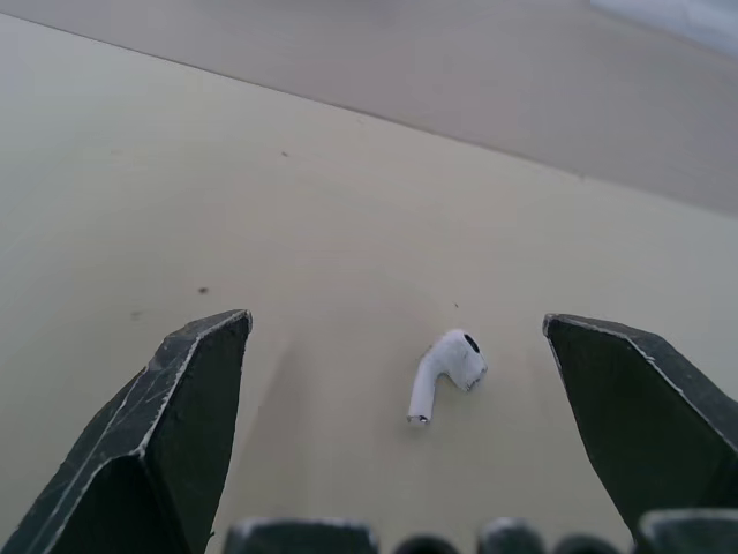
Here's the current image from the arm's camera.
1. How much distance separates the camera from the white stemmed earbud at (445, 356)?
13.2cm
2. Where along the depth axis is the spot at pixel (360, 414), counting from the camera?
11.9cm
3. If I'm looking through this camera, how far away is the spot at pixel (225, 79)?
21.6cm
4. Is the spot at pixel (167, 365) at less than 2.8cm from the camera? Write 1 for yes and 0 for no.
0
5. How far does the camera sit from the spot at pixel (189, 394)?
6.8cm
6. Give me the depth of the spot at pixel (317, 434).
11.4cm
